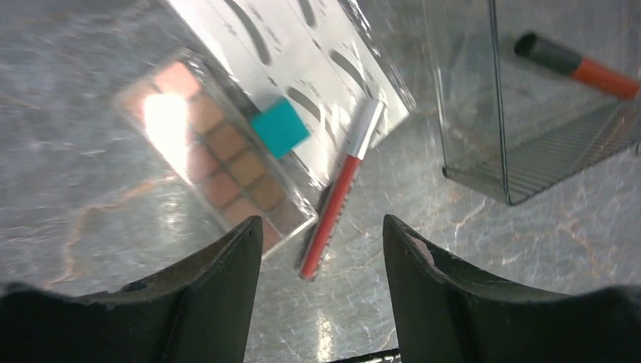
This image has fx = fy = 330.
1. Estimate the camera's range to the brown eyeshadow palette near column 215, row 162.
The depth is 20.0 centimeters.
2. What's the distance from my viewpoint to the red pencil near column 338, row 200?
It's about 22.0 centimeters away.
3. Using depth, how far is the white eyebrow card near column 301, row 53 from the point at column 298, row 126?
Somewhere around 5.0 centimeters.
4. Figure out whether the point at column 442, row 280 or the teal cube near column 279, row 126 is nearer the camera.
The point at column 442, row 280 is in front.
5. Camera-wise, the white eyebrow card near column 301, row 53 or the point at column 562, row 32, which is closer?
The white eyebrow card near column 301, row 53 is closest.
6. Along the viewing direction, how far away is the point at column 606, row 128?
Roughly 18.4 centimeters.
